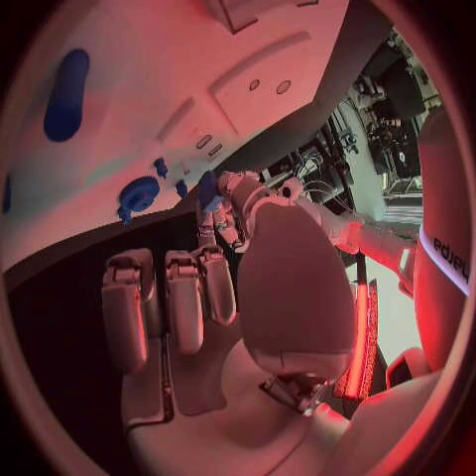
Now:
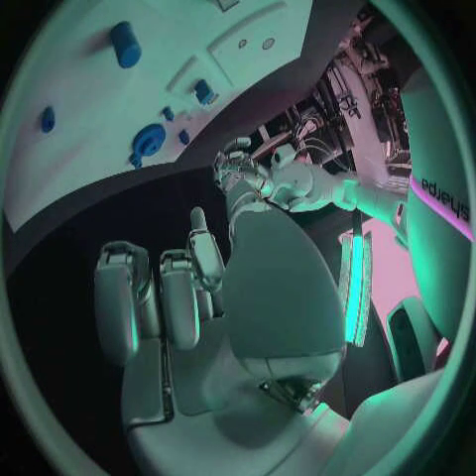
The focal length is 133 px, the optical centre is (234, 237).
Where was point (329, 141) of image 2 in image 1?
[329, 180]
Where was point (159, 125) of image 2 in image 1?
[150, 178]
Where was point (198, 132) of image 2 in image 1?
[198, 181]
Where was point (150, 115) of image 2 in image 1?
[138, 168]
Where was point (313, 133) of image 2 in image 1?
[314, 172]
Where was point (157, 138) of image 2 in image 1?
[148, 192]
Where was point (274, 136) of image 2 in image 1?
[275, 175]
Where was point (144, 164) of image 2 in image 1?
[135, 215]
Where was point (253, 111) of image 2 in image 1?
[257, 158]
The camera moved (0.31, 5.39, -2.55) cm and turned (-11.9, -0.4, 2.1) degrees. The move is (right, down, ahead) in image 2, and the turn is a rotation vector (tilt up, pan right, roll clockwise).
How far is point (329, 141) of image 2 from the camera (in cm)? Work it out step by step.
Match in image 1: (329, 180)
Lens distortion: too large to triangulate
Estimated depth ≈ 99.7 cm
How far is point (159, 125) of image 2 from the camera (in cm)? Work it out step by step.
Match in image 1: (150, 178)
Lens distortion: too large to triangulate
Estimated depth ≈ 16.8 cm
